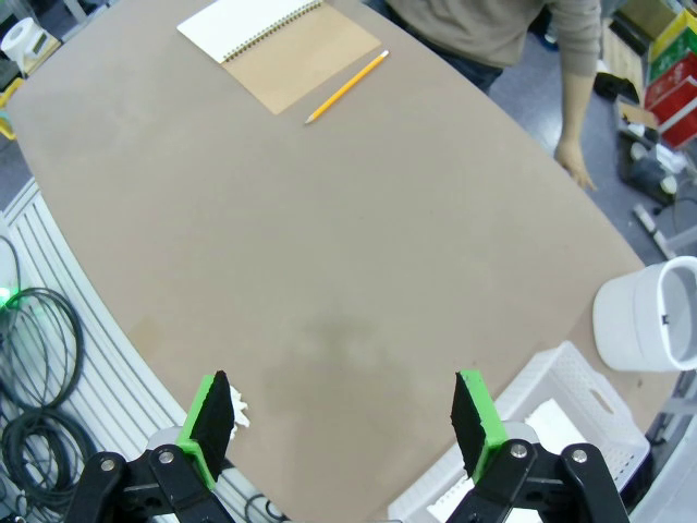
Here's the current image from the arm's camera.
Query: Let me know the depth of the spot at pixel (48, 47). (Unit: millimeters) A rough figure will do. Leave out the unit.
Result: 1179
Query: For the log: distance between the spot at pixel (644, 178) and the spot at pixel (125, 252)? (Unit: millimeters) A rough figure will do. Leave out the unit.
Result: 1950
Query: how far apart the spot at pixel (76, 401) and the spot at pixel (270, 262)
(Unit: millimeters) A rough figure will do. Leave out the unit.
Result: 458
Query: Please estimate how far the spot at pixel (440, 393) lies from the spot at pixel (48, 47). (Unit: millimeters) A rough figure will do. Leave out the unit.
Result: 1995
Query: Estimate the distance from the camera to the spot at pixel (125, 252). (Unit: millimeters) A rough figure will do. Leave out the unit.
Result: 463
Query: What's the range from the camera to the spot at pixel (76, 401)? (Unit: millimeters) A rough figure will do. Leave out the unit.
Result: 551
Query: Please report the distance between the lens and the spot at pixel (644, 178). (Unit: millimeters) A rough figure will do. Leave out the unit.
Result: 1426
